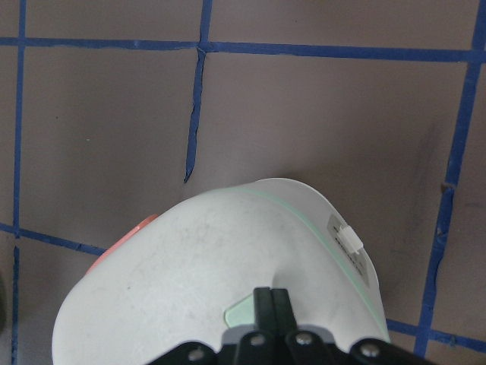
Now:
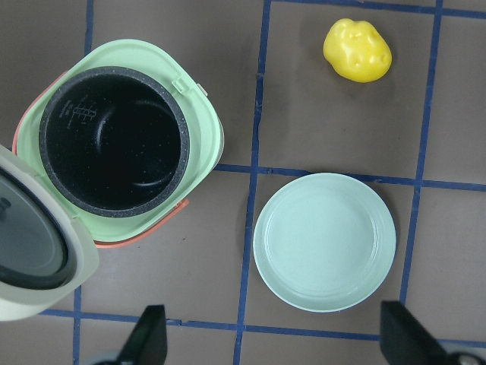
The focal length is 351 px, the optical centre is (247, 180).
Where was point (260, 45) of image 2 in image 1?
[455, 137]
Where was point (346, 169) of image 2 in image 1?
out of view
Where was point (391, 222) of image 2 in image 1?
out of view
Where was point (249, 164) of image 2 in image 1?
[415, 323]
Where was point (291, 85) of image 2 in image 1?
out of view
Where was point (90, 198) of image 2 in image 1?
out of view
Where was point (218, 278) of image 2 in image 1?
out of view
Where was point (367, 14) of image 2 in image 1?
out of view
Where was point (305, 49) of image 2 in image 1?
out of view
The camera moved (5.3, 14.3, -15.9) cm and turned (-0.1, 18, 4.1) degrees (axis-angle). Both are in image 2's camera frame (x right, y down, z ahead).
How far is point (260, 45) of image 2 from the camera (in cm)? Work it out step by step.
In image 1: (455, 137)
Lens distortion: small
Without the rotation = (455, 137) rotated by (0.1, -18, -4.1) degrees = (323, 132)
Shift in y = 132 - 45 = 87 px
Pixels from centre = 132 - 180 = -48 px
Depth = (focal length * move down - pixels from centre * move ahead) / shift = (351 * 14.3 - (-48) * (-15.9)) / 87 = (5019.3 - 763.2) / 87 = 4256.1 / 87 = 48.9 cm
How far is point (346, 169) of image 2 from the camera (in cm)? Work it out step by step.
In image 1: out of view, so can't triangulate
Depth ≈ 50.8 cm
